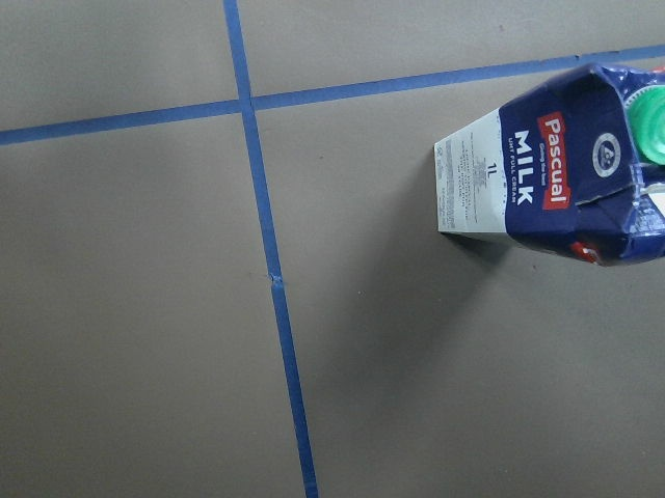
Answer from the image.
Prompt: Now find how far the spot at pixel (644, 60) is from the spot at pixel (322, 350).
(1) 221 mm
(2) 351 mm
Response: 2

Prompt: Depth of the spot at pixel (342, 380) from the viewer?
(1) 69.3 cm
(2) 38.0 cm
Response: 2

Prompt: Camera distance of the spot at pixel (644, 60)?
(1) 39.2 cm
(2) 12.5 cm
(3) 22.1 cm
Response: 1

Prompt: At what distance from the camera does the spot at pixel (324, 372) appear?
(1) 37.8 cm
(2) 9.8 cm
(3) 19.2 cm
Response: 1

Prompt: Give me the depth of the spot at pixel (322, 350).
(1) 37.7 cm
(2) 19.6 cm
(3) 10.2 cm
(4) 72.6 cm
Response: 1

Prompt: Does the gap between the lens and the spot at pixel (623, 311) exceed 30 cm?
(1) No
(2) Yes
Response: 2

